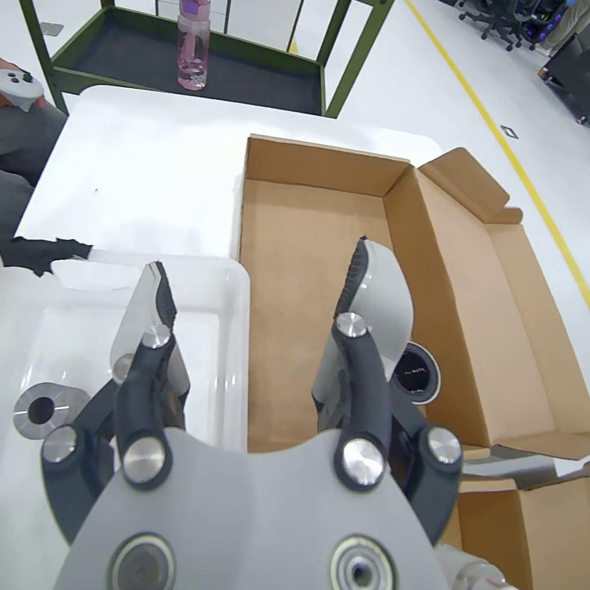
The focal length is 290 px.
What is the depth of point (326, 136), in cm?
46.1
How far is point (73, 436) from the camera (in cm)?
6.8
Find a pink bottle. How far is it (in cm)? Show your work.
Pixel: (193, 23)
Endpoints: (177, 36), (209, 37)
Apparent span = sqrt((209 - 177)^2 + (37 - 36)^2) = 32 px
Actual span ≈ 7.4 cm
Depth = focal length * actual span / apparent span = 290 * 7.4 / 32 = 67.1 cm
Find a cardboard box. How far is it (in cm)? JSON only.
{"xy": [556, 516], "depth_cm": 22.5}
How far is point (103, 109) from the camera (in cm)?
40.7
